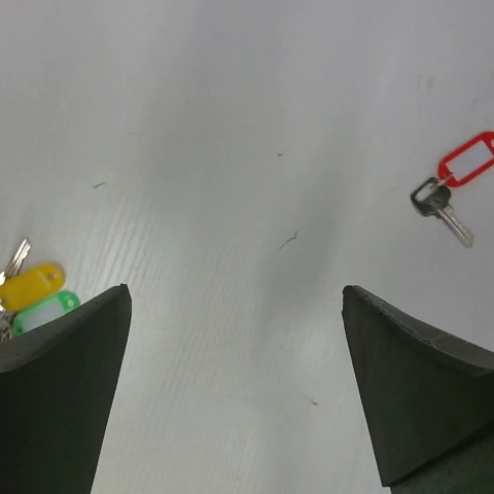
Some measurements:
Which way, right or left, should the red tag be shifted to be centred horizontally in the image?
Left.
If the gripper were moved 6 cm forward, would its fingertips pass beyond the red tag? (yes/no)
No.
